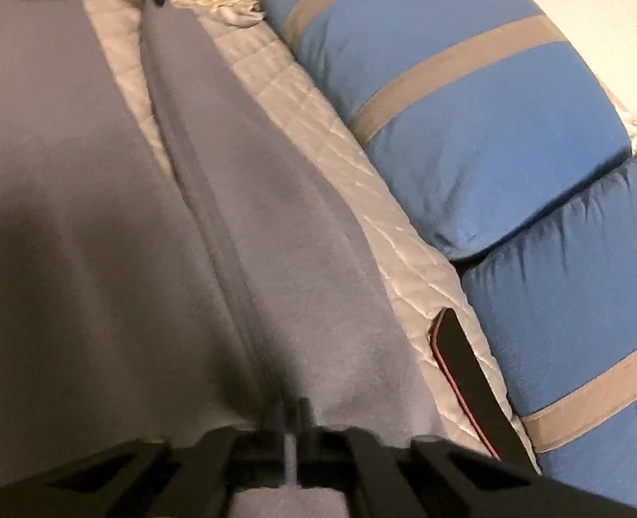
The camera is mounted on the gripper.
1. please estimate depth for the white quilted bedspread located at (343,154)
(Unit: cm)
45.2
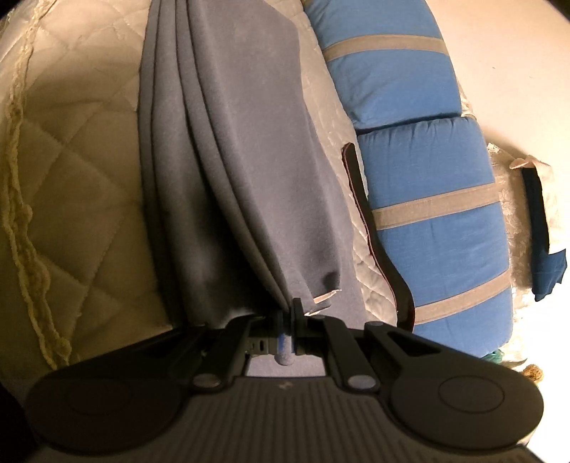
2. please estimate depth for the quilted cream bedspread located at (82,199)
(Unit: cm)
8.7
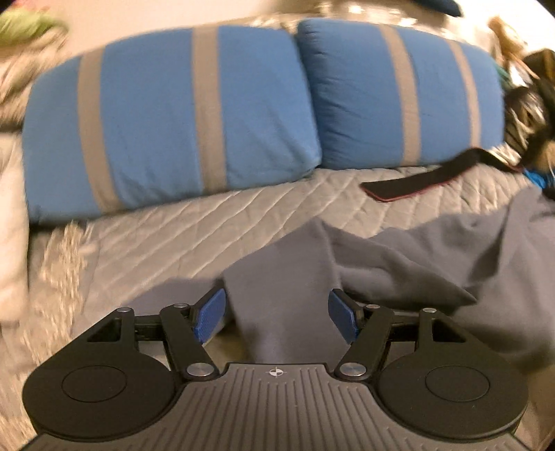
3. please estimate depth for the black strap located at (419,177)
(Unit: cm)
44.4
